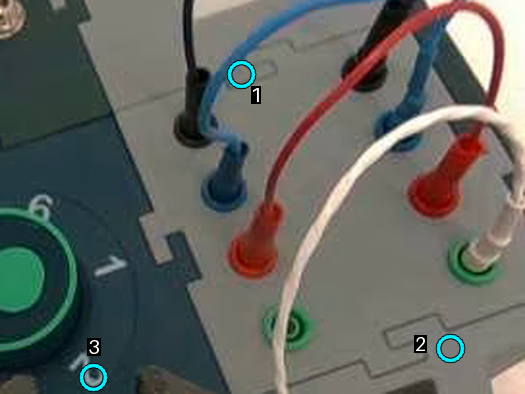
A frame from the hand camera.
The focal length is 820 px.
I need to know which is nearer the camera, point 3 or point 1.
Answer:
point 3
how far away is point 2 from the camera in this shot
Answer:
9.4 inches
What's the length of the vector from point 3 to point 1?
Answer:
4.3 inches
